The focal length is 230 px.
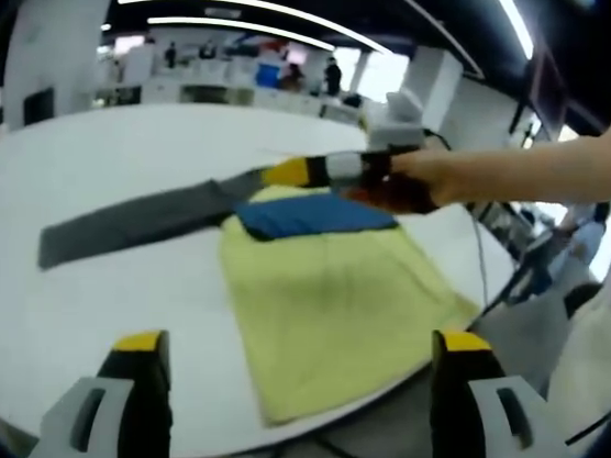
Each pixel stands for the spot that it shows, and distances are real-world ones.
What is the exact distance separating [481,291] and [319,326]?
15.02 inches

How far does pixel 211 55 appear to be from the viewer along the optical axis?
4.231 metres

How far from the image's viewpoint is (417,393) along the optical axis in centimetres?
20.6

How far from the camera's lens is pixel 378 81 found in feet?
17.605

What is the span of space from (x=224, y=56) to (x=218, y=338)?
7497 millimetres

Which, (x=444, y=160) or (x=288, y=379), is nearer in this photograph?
(x=288, y=379)

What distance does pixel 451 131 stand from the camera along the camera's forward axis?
13.475ft

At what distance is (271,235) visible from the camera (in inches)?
12.76

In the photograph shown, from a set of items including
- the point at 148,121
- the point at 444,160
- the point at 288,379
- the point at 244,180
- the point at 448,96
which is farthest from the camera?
the point at 448,96

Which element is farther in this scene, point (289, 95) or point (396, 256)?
point (289, 95)

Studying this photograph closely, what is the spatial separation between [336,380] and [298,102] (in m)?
2.634

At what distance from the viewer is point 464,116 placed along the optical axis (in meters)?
3.740

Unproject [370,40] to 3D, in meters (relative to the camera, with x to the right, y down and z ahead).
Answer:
(1.715, -4.861, 4.371)

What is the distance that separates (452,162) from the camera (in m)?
0.208

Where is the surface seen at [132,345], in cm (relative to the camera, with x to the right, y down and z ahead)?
(-7.2, 4.9, 6.9)

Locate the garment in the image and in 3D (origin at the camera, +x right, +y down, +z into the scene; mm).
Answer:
(322, 297), at (21, 81, 270)

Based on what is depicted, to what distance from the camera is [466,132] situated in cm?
378.9

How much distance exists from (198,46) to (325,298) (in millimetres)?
6989
